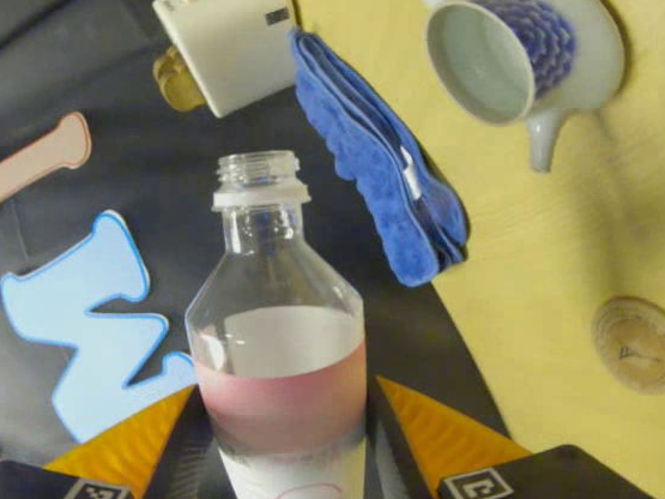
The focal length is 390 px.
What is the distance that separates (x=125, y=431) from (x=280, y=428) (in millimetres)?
49

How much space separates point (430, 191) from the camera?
1.388 ft

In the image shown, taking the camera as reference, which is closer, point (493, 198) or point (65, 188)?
point (493, 198)

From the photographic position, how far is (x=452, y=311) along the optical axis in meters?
0.574

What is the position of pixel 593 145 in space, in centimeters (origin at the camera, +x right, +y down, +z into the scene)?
(17.7, -7.1, 20.3)

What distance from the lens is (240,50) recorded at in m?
0.449

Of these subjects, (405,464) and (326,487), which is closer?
(405,464)

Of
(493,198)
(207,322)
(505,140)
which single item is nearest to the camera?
(207,322)

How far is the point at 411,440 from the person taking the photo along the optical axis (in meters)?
0.099

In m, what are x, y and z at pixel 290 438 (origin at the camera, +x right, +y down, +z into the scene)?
(-0.011, 0.068, 0.107)

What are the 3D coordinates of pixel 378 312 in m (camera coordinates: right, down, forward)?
(0.066, 0.101, 0.534)

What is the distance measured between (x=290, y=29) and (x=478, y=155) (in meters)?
0.340

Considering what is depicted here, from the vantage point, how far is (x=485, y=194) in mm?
369

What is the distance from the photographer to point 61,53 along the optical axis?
0.561 metres

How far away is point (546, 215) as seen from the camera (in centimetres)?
29.7

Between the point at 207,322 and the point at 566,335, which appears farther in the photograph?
the point at 566,335

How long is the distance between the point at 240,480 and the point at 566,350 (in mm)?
385

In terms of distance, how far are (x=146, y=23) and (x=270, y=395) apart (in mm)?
833

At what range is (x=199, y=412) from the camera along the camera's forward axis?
4.75 inches

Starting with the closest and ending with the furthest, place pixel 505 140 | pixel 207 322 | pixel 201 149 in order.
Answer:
pixel 207 322, pixel 505 140, pixel 201 149

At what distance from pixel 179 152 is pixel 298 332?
0.543 metres

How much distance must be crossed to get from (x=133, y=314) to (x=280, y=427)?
47.9cm

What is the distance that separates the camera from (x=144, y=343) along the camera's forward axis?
49.2cm
